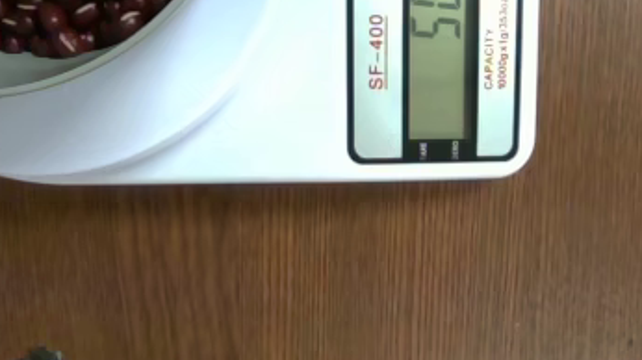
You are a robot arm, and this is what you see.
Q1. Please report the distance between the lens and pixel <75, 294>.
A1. Roughly 8.6 inches

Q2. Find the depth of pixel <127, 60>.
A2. Roughly 6.5 inches

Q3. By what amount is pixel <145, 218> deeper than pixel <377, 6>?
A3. Roughly 1.2 inches

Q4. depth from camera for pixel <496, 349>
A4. Roughly 8.6 inches

